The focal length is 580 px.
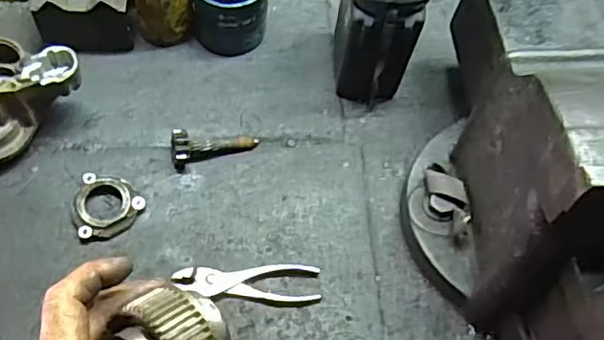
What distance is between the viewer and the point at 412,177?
0.65 metres

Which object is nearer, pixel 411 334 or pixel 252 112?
pixel 411 334

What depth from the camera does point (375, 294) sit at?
0.61m

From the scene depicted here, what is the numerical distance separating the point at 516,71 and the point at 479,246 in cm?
16.6

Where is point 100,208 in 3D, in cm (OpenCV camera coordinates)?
(-22.7, 4.3, 62.8)

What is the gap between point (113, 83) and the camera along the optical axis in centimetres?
72.6

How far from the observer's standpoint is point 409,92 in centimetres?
76.3

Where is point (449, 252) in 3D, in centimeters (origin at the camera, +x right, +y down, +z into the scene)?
(14.0, 8.2, 60.9)

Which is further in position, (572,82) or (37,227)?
(37,227)

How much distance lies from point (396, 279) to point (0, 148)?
1.506 feet

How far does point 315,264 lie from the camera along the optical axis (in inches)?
24.43

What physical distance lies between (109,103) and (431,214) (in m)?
0.40

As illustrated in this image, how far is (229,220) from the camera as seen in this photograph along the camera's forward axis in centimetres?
64.3

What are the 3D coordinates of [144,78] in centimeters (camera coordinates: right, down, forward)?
(-20.4, -11.9, 73.4)

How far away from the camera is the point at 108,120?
0.69 m

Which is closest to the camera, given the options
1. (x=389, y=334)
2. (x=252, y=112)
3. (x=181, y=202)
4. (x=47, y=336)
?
(x=47, y=336)

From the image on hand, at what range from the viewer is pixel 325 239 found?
637 mm

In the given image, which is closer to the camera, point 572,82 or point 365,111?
point 572,82

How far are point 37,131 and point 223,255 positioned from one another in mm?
276

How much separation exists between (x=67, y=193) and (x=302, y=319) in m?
0.30

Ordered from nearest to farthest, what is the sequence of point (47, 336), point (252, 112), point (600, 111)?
1. point (47, 336)
2. point (600, 111)
3. point (252, 112)

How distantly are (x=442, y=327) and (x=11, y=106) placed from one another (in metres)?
0.51

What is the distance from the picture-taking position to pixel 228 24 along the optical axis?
715 millimetres
